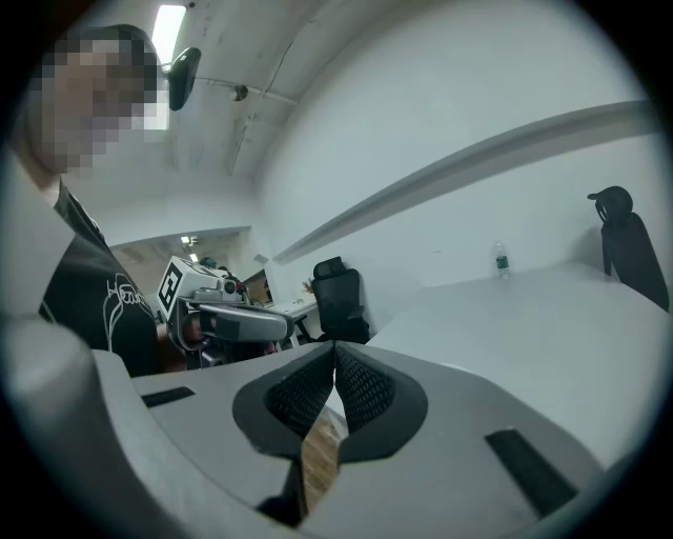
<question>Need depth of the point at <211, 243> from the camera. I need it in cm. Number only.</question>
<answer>429.9</answer>
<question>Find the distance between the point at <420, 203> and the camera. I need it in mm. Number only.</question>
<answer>954</answer>
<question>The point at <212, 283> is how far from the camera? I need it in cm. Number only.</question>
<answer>18.2</answer>
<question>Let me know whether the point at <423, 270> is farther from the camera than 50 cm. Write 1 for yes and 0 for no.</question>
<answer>1</answer>
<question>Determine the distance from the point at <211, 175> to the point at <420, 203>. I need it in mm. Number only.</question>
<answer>3151</answer>
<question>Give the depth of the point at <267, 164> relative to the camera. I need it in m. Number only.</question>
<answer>2.085</answer>
